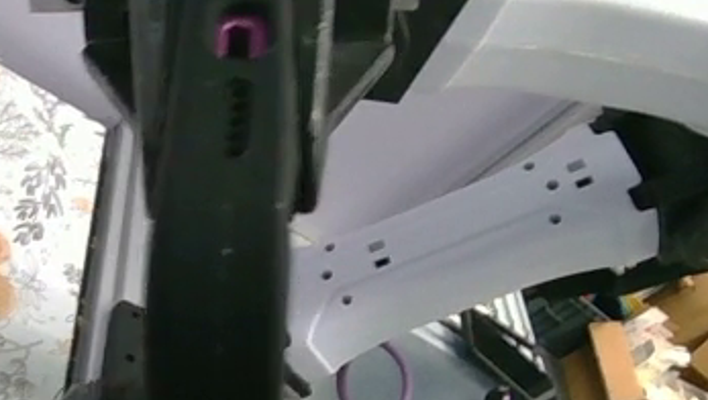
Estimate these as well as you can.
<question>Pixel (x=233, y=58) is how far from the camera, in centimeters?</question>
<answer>9.8cm</answer>
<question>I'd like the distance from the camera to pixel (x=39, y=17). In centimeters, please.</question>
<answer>69.6cm</answer>
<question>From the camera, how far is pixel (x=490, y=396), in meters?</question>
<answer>0.906m</answer>
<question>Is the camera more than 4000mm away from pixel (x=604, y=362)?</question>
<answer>no</answer>
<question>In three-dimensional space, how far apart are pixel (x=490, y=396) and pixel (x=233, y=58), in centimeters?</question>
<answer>84.9cm</answer>
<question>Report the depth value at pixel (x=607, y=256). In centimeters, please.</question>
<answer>45.4cm</answer>
